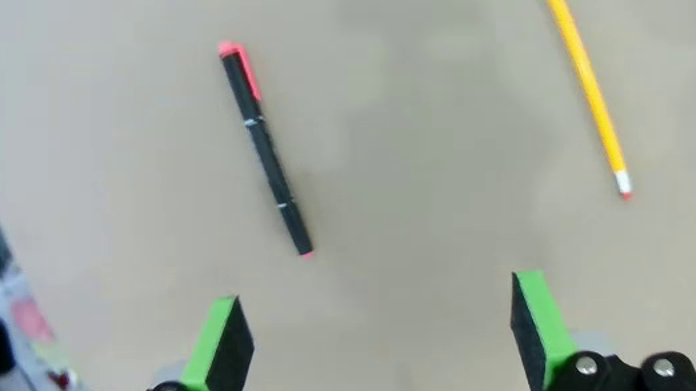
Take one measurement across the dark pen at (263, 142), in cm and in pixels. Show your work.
Physical size ≈ 13.3 cm
Endpoints: (229, 43), (302, 254)
Size in pixels = √((302 − 229)² + (254 − 43)²) = 223 px
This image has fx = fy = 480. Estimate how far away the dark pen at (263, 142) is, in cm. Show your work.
Distance from the camera = focal length × physical size / size in pixels = 480 × 13.3 / 223 = 28.6 cm
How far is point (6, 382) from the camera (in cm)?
156.4
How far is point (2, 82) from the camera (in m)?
0.304
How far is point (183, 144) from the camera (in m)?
0.291
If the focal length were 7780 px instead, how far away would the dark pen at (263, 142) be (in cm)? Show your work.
Distance from the camera = focal length × physical size / size in pixels = 7780 × 13.3 / 223 = 464.0 cm
